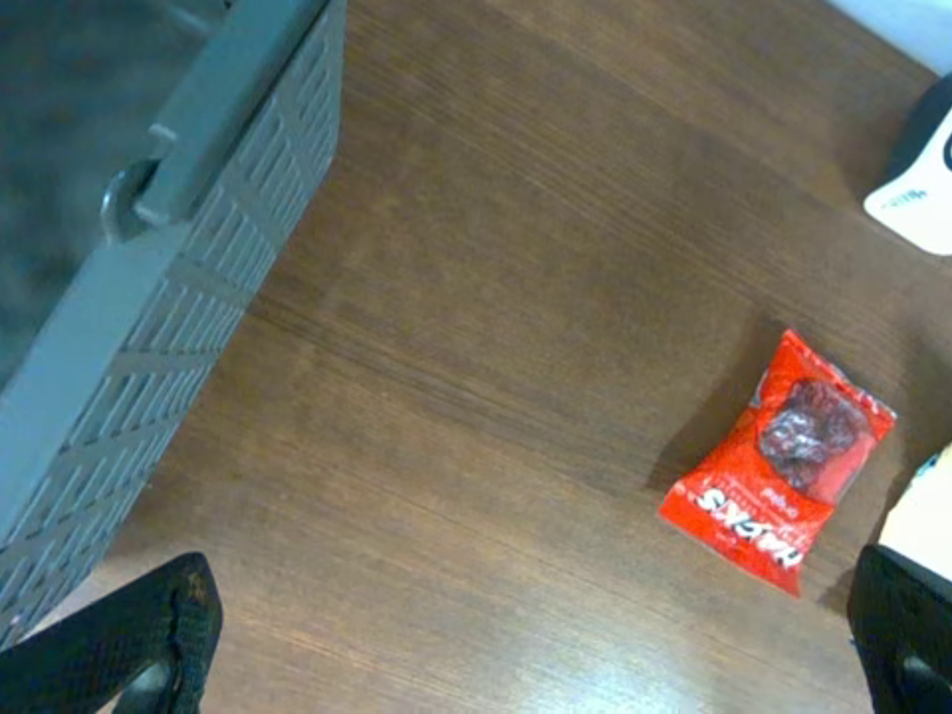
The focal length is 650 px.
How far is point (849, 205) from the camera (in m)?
0.509
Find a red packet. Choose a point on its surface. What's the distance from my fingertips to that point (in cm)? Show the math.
Where the fingertips would meet: pixel (533, 586), depth ≈ 9.5 cm
Red packet: pixel (750, 504), depth ≈ 44.7 cm
Ahead = object depth - fingertip depth = 44.7 - 9.5 = 35.2 cm
Right of the fingertips ≈ 14.7 cm
Down from the fingertips ≈ 6.8 cm
Total distance = sqrt(ahead^2 + right^2 + down^2) = sqrt(35.2^2 + 14.7^2 + 6.8^2) = 38.7 cm
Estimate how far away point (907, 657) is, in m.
0.081
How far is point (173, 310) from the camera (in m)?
0.232
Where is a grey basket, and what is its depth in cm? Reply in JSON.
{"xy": [18, 504], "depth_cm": 14.8}
